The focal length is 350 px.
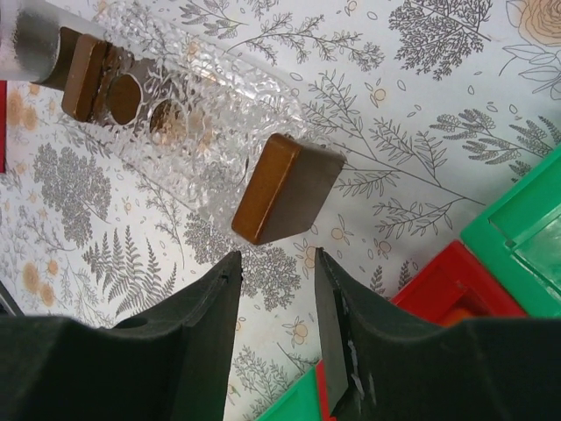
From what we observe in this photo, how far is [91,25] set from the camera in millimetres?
304

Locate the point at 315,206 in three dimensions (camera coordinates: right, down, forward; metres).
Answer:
(0.023, -0.005, 0.233)

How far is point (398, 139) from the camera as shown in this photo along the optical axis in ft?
0.722

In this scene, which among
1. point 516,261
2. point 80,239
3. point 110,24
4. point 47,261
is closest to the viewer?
point 516,261

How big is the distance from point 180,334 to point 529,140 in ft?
0.683

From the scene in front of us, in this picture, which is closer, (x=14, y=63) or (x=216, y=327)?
(x=216, y=327)

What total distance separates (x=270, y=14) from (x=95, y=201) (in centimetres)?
26.1

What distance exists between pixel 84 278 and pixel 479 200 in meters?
0.396

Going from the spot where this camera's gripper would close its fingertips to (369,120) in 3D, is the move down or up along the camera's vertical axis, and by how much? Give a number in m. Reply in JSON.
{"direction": "up", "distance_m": 0.081}

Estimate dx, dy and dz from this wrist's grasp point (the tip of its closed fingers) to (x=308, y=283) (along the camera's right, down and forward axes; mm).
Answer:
(22, 32, 106)

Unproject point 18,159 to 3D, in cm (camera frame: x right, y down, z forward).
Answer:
(-34.1, -7.2, 44.3)

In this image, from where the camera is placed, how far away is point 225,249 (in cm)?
29.0

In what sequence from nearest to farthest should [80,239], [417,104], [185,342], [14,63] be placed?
[185,342]
[417,104]
[14,63]
[80,239]

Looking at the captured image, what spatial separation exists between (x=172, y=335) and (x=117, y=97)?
0.227 metres

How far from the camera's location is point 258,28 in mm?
264

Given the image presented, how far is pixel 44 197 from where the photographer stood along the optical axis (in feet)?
1.373

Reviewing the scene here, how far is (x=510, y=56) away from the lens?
0.621 ft

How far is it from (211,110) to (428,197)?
15.1 cm

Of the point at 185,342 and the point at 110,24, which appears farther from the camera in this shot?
the point at 110,24

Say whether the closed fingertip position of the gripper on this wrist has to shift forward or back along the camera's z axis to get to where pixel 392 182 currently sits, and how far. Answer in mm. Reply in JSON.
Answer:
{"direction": "forward", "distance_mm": 74}

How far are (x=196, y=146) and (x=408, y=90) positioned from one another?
0.481ft

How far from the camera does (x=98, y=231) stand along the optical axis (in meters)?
0.370

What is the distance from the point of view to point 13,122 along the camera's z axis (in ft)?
1.458

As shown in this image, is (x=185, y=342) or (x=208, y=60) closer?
(x=185, y=342)

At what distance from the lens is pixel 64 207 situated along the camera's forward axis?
1.310ft

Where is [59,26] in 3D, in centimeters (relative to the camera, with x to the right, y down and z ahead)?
(-17.3, -14.7, 26.6)

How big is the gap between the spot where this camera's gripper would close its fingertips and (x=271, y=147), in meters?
0.058
